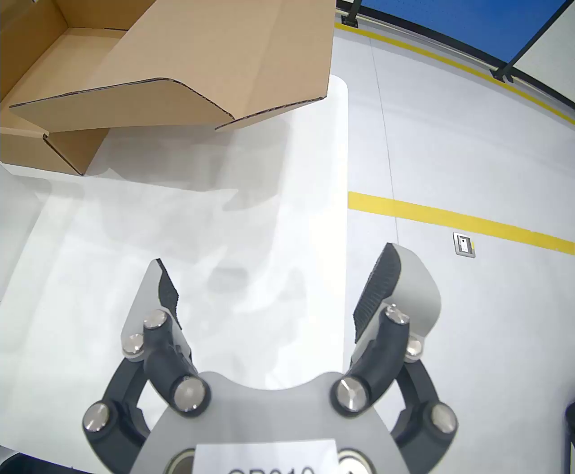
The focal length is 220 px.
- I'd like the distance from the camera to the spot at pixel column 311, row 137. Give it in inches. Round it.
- It's roughly 13 in from the lens.
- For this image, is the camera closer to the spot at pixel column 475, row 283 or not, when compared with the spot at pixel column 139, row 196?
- Nope
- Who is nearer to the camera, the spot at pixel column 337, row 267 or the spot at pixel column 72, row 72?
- The nearer one is the spot at pixel column 337, row 267.
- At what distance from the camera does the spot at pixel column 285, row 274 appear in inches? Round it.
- Estimated at 10 in.
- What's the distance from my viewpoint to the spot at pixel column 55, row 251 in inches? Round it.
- I'd say 9 in.
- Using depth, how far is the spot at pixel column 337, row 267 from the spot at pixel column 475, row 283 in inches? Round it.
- About 48 in, straight-line.
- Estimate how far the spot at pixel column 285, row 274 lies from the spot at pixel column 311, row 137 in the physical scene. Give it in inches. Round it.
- Around 8 in, point to point.
